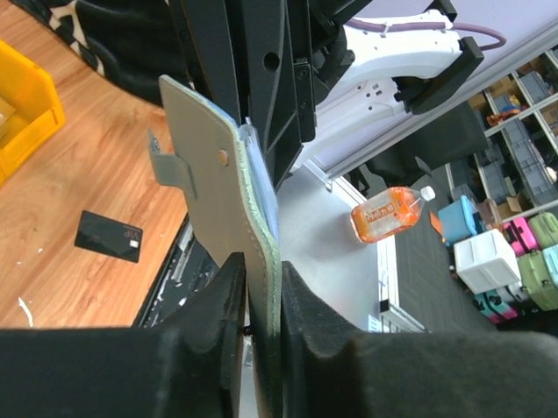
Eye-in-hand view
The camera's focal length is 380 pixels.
> How long is the black credit card at [108, 237] physically in inches?
around 3.2 inches
> How far off is the black credit card at [108, 237] from whoever took this picture in inches?
around 19.6 inches
> Looking at the picture, what's the actual width of the black credit card at [108, 237] in inches?
around 1.9 inches
